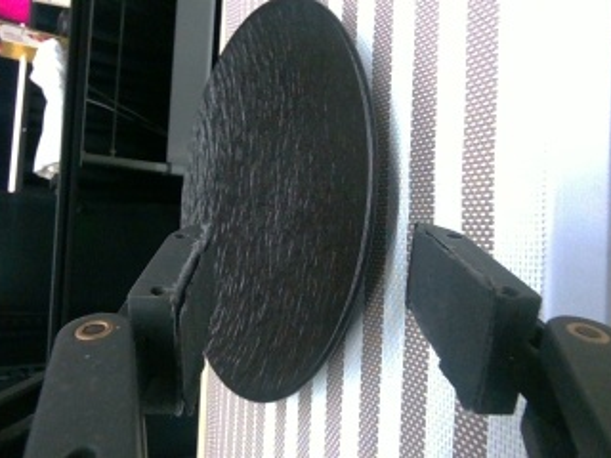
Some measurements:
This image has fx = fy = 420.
Query: Is the separation between the surface at [432, 373] and the camera under 30 cm?
Result: yes
Query: Need the farther of the surface at [128, 357] and the surface at [235, 434] from the camera.
Result: surface at [235, 434]
Query: Distance from the surface at [128, 357] to the surface at [432, 373]? In centimeters, please. A rough figure will do. Leave out the unit.
Result: 12
